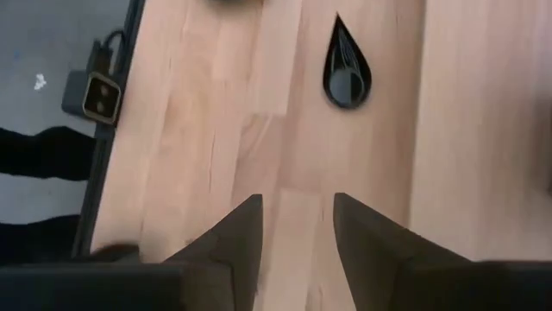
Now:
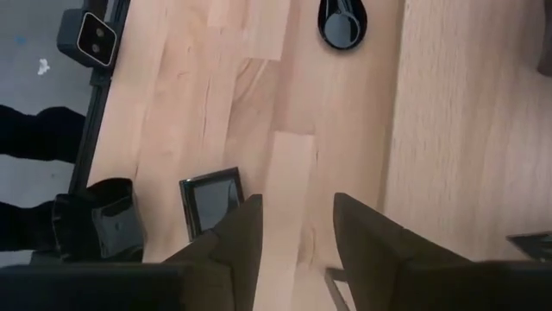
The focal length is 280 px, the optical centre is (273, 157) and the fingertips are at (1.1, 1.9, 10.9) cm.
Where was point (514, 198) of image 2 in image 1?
out of view
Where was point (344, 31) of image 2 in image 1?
[347, 88]
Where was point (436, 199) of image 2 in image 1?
out of view
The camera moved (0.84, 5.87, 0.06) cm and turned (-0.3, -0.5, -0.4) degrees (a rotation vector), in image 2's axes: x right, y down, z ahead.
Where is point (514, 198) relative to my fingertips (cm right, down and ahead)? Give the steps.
In image 1: out of view, so can't triangulate
Depth ≈ 12.2 cm
Right of the camera = (x - centre x) * depth / focal length = (514 - 273) * 12.2 / 280 = 10.5 cm
Down from the camera = (y - centre y) * depth / focal length = (198 - 157) * 12.2 / 280 = 1.8 cm
Offset = (right, down, depth) - fingertips = (10.5, 1.8, 12.2) - (1.1, 1.9, 10.9) = (9.4, -0.1, 1.3) cm
Is that point where the fingertips would close? no
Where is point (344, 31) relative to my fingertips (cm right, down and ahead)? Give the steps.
In image 1: (347, 88)
Lens distortion: small
Corrected for the turn = (347, 88) rotated by (0.3, 0.5, 0.4) degrees = (350, 87)
Shift in y = 87 - 31 = 56 px
Pixels from centre = 87 - 157 = -70 px
Depth = (focal length * move down - pixels from centre * move ahead) / shift = (280 * 5.87 - (-70) * 0.06) / 56 = (1643.6 - (-4.2)) / 56 = 1647.8 / 56 = 29.4 cm
Right of the camera = (x - centre x) * depth / focal length = (344 - 273) * 29.4 / 280 = 7.5 cm
Down from the camera = (y - centre y) * depth / focal length = (31 - 157) * 29.4 / 280 = -13.2 cm
Offset = (right, down, depth) - fingertips = (7.5, -13.2, 29.4) - (1.1, 1.9, 10.9) = (6.4, -15.1, 18.5) cm
Is that point where the fingertips would close? no
